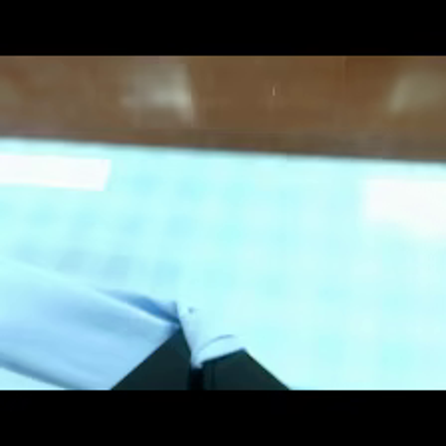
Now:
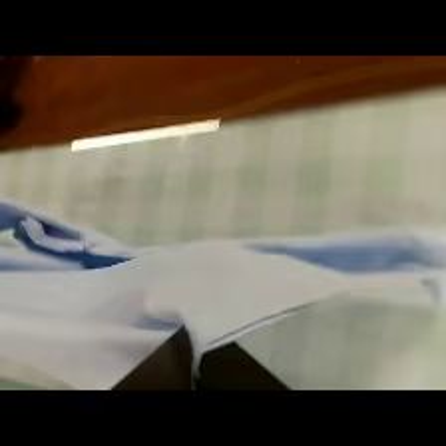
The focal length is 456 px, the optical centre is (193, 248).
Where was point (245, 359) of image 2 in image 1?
on the gripper
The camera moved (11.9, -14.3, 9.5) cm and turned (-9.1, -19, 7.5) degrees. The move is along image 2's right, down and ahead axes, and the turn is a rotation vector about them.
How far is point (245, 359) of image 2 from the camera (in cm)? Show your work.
In image 1: it moves with the camera, so can't triangulate
Estimated depth ≈ 15.4 cm
